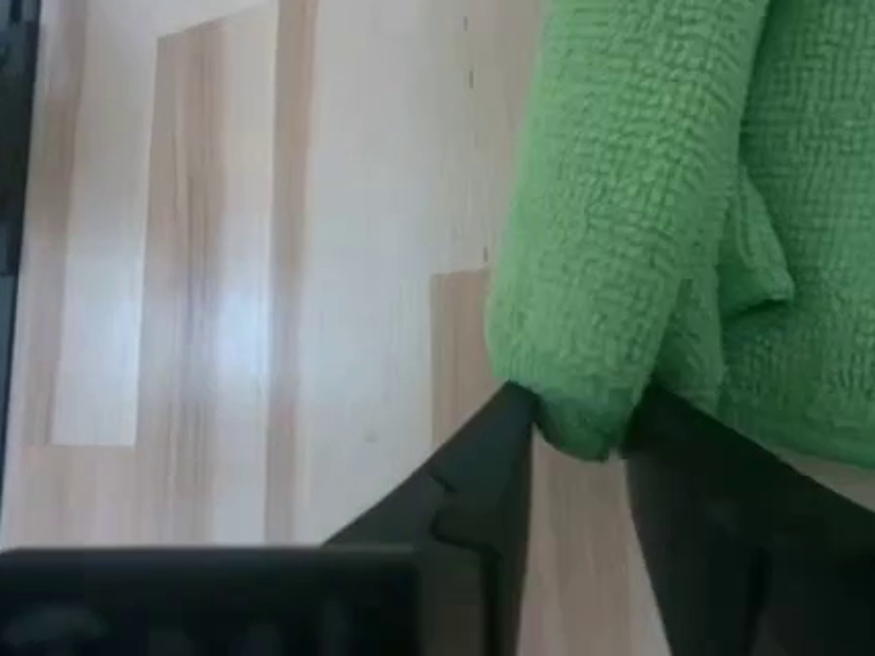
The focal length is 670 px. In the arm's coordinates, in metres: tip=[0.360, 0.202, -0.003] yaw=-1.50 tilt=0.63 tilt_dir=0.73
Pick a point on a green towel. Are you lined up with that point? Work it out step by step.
Green towel: pixel (835, 232)
Where the gripper would land if lowered vertically: (577, 403)
Error right in the picture ≈ 0.040 m
Error up in the picture ≈ 0.026 m
Picture right, in the arm's axes = (cos(yaw), sin(yaw)) = (cos(-1.50), sin(-1.50)) = (0.071, -0.997)
Picture up, in the arm's axes = (-sin(yaw), cos(yaw)) = (0.997, 0.071)
Move = error right × picture right + error up × picture up = 0.040 × (0.071, -0.997) + 0.026 × (0.997, 0.071) = (0.029, -0.038) m
Goal = tip + move = (0.360, 0.202) + (0.029, -0.038) = (0.389, 0.164) m
Length of the move = √(0.029² + (-0.038)²) = 0.048 m
Lined up (within 0.02 m)? 0.048 ≥ 0.02, so no
